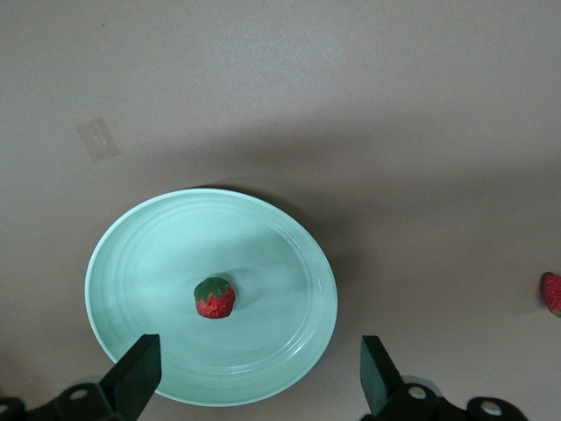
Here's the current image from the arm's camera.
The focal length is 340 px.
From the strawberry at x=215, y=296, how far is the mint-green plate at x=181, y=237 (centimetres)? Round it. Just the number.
5
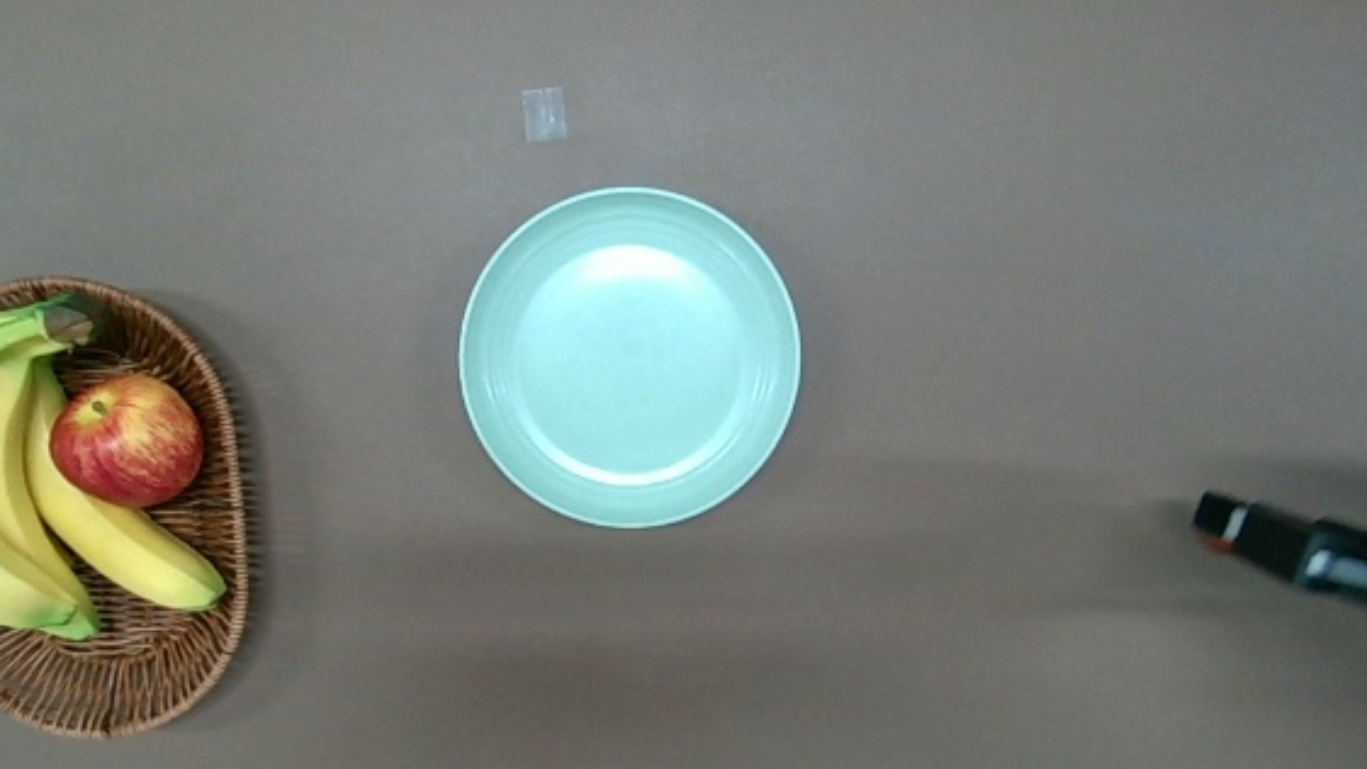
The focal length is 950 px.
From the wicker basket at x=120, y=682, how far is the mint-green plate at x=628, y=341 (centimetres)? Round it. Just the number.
38
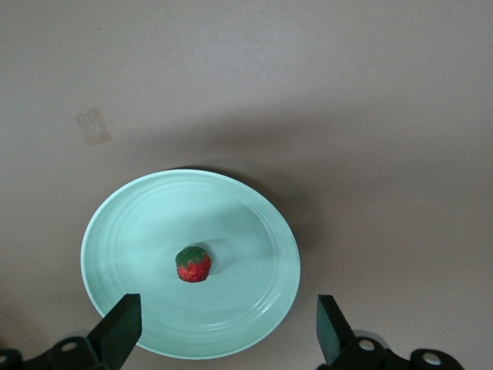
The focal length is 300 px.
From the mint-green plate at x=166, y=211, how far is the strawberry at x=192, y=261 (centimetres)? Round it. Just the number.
5
